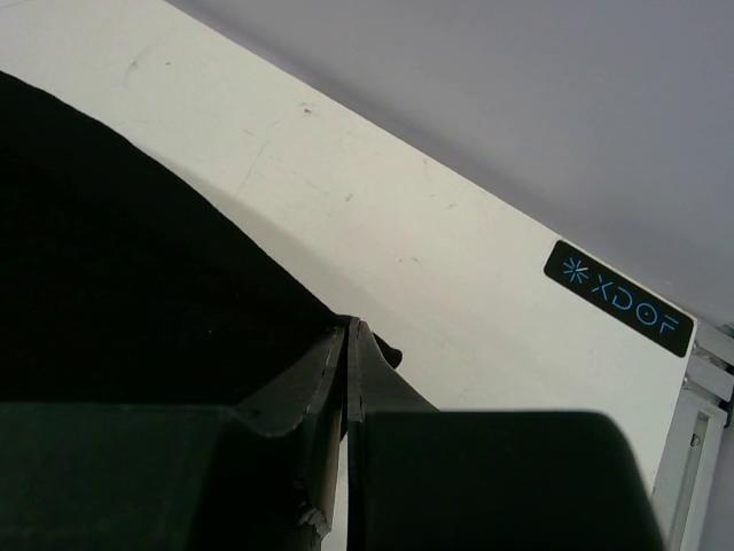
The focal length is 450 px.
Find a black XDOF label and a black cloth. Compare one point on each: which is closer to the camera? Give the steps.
Black XDOF label: at (619, 299), depth ≈ 31.5 cm
Black cloth: at (127, 277), depth ≈ 24.3 cm
Depths: 24.3 < 31.5
Closer to the camera: black cloth
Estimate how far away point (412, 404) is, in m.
0.081
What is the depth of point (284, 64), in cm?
35.7
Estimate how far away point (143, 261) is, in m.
0.243
